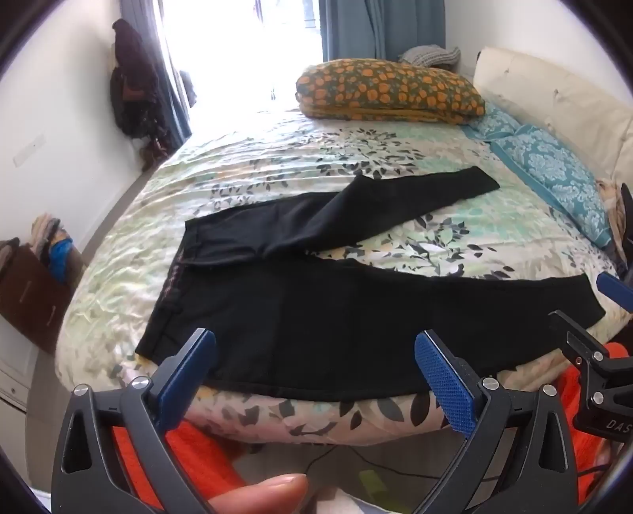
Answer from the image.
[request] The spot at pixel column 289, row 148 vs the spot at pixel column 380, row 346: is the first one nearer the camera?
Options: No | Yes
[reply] No
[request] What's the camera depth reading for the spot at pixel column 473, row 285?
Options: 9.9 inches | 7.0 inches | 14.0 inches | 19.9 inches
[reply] 14.0 inches
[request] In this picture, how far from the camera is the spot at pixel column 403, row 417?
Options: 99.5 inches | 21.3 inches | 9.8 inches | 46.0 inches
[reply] 9.8 inches
